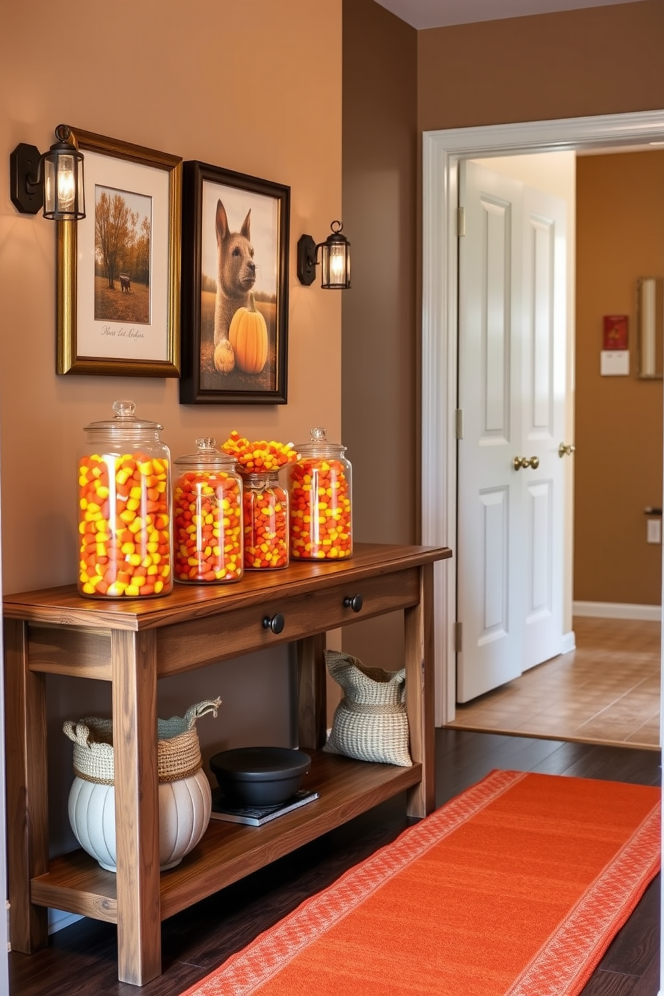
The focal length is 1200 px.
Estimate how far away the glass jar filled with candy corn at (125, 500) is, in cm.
243.9
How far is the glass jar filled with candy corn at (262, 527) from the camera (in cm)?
294.5
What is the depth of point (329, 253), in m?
3.529
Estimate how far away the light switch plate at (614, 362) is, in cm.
703.9
